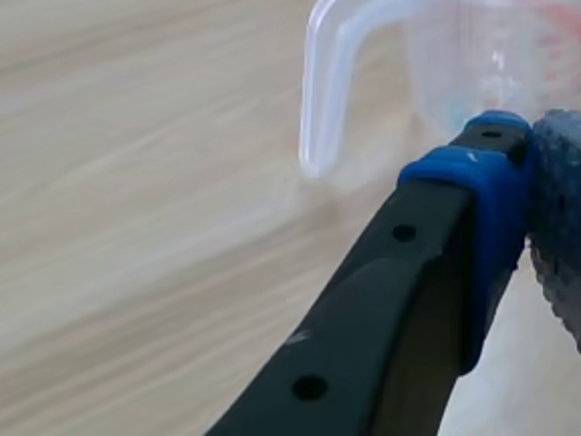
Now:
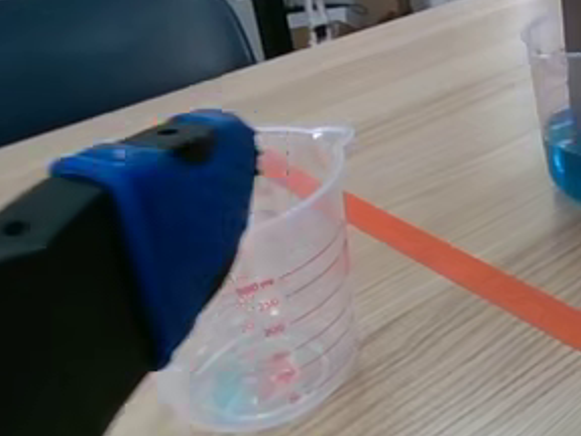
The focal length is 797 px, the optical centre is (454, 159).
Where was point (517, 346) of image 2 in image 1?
out of view
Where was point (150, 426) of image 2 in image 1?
[406, 138]
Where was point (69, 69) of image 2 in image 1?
out of view
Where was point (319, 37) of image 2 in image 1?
out of view
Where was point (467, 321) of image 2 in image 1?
out of view
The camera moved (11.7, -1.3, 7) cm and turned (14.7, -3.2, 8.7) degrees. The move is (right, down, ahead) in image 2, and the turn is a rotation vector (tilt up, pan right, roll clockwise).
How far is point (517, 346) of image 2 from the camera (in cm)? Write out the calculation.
Match in image 1: out of view, so can't triangulate
Estimated depth ≈ 31.4 cm
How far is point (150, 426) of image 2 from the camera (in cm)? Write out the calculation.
Match in image 1: (406, 138)
Lens distortion: small
With the camera's turn undone = (406, 138) rotated by (-14.7, 3.2, -8.7) degrees = (463, 349)
Disparity in x = 463 − 150 = 313 px
Pixels from centre = 463 − 454 = 9 px
Depth = (focal length × move right − pixels from centre × move ahead) ÷ disparity = (797 × 11.7 − 9 × 7) ÷ 313 = (9324.9 − 63) ÷ 313 = 9261.9 ÷ 313 = 29.6 cm
